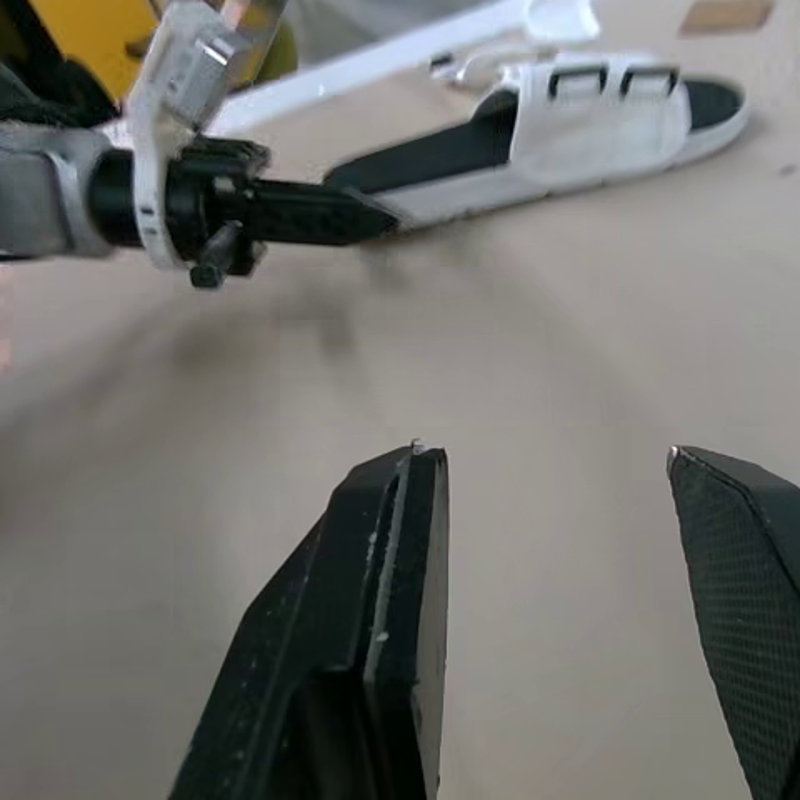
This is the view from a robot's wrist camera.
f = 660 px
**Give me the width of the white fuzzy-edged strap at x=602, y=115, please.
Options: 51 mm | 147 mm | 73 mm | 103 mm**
73 mm

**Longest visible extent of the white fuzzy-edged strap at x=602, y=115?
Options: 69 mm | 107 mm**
107 mm

